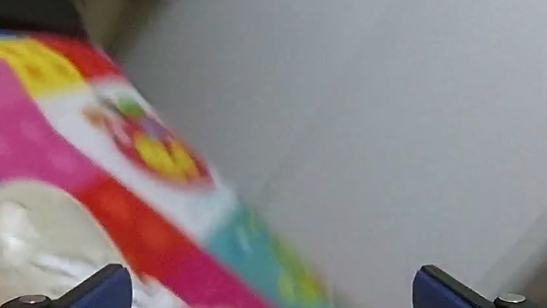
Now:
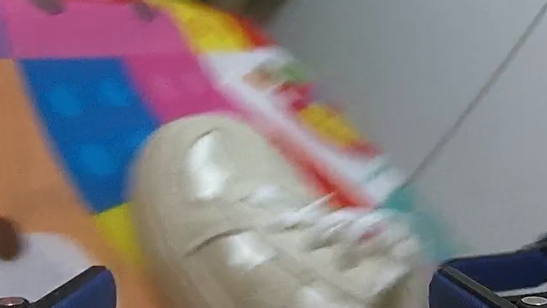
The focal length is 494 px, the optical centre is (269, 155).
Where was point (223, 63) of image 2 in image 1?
[57, 109]
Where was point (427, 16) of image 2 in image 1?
[291, 26]
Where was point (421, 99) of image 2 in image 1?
[284, 109]
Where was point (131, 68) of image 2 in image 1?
out of view
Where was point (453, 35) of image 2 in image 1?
[314, 46]
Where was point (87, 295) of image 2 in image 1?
on the gripper
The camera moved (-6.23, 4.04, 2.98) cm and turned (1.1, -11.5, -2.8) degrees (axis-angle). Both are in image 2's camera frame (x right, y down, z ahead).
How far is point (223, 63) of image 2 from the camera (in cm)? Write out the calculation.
Same point in image 1: (57, 109)
Lens distortion: too large to triangulate
Depth by eye ≈ 43.7 cm
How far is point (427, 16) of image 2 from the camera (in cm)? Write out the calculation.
Same point in image 1: (291, 26)
Lens distortion: too large to triangulate
Depth by eye ≈ 90.2 cm
